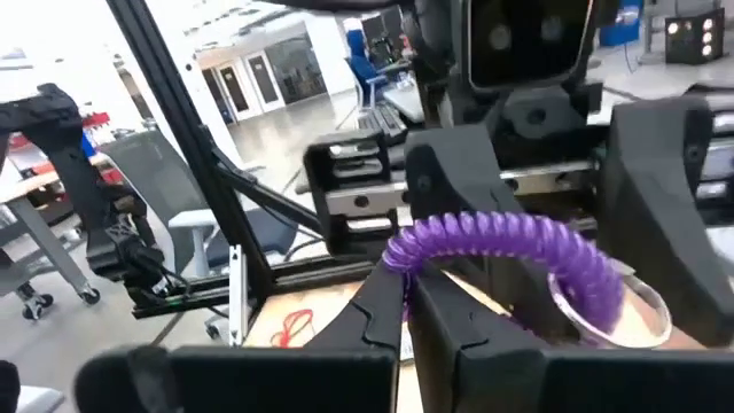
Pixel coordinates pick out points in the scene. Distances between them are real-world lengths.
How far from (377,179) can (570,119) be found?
0.264 ft

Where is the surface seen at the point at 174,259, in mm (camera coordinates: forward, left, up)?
(1589, 827, -222)

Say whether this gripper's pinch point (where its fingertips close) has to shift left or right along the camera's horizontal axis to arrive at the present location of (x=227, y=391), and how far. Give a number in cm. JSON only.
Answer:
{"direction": "left", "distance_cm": 2.4}

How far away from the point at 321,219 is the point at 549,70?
0.370 ft

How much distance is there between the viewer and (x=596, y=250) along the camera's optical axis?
0.264ft

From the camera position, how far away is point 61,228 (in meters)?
3.131

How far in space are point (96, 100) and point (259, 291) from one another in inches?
196.47

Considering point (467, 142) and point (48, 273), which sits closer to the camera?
point (467, 142)

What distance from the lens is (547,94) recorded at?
0.147 metres

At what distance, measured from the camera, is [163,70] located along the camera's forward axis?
497 mm

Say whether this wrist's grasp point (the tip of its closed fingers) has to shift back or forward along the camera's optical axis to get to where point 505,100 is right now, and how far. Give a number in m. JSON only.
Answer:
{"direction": "forward", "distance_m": 0.041}

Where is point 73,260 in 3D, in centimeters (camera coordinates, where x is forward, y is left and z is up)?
(276.0, 220.0, -39.5)

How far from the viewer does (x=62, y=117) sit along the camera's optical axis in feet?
1.860

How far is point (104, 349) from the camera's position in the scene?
7.243ft

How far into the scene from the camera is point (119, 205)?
68.0cm

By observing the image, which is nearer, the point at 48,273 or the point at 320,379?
the point at 320,379

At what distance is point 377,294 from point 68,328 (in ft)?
11.079

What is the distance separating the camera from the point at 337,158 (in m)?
0.165

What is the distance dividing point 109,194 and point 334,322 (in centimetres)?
73.8

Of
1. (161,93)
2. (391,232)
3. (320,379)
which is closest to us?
(320,379)

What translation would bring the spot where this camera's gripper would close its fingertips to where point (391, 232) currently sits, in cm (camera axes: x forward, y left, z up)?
(6.8, -0.1, 0.7)

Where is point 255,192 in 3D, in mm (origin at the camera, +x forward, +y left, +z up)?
(560, 169, 24)

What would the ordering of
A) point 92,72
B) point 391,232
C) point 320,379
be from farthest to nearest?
point 92,72
point 391,232
point 320,379

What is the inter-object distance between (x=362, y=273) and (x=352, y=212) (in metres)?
0.444

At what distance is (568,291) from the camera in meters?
0.082

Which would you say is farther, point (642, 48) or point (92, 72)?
point (92, 72)

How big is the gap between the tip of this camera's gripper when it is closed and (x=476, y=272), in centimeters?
2.4
